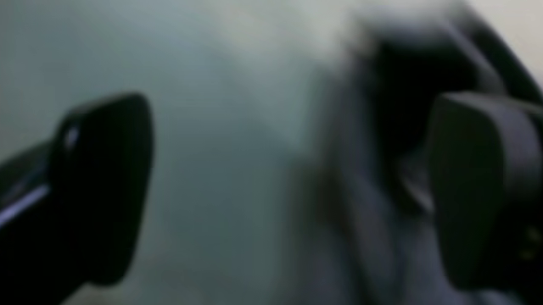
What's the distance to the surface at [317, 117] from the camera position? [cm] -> about 21.8 centimetres
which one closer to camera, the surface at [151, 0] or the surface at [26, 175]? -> the surface at [26, 175]
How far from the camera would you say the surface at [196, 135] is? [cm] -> about 18.8 centimetres
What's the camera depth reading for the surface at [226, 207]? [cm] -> about 19.0 centimetres
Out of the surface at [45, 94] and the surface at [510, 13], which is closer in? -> the surface at [45, 94]
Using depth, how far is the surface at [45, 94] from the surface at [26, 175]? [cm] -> about 10.6 centimetres
